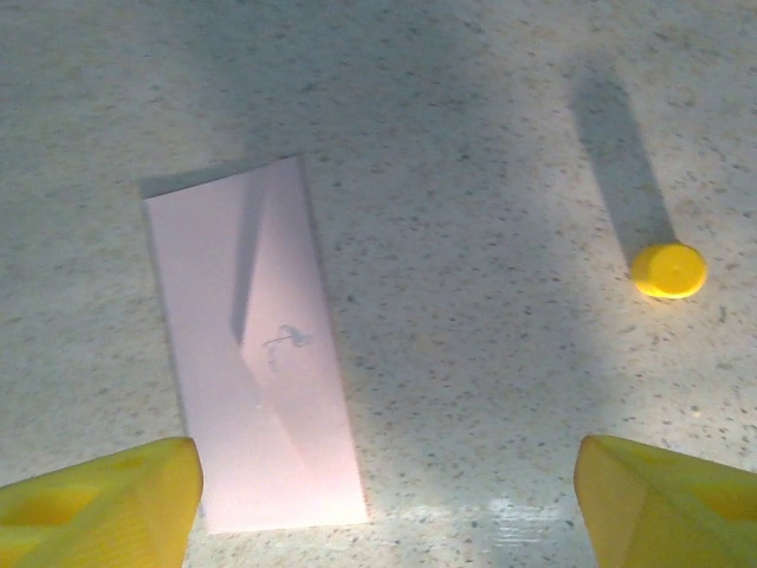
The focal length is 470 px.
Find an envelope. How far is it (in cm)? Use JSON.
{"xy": [238, 265], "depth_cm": 28.8}
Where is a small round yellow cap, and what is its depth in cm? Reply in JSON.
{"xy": [666, 271], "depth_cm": 21.0}
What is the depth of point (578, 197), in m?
0.241
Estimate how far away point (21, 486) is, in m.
0.071
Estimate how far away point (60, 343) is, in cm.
32.4
